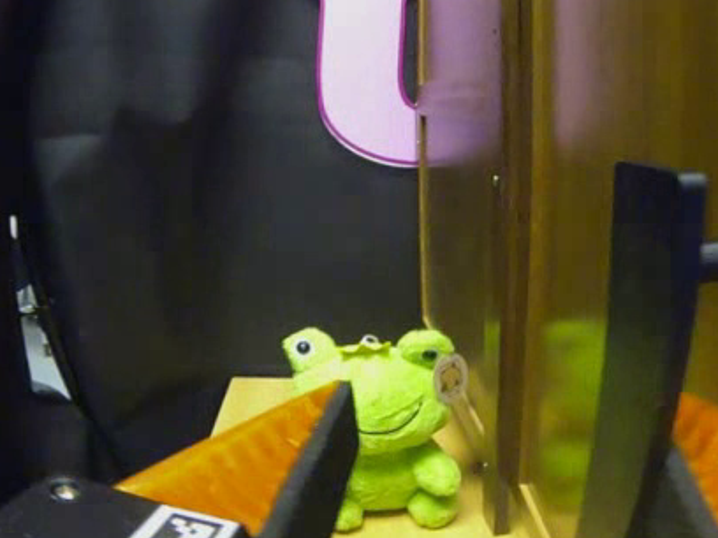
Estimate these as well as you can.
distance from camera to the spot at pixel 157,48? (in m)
Its depth is about 0.496 m.

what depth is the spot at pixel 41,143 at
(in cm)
Looks like 44.4 cm.

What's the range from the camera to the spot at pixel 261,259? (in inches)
I'd estimate 26.5 in.

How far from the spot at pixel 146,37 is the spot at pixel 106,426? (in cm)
Best guess: 47.8 cm.

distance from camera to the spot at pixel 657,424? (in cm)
10.5 cm, roughly.

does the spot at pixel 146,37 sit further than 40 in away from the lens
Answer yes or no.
No

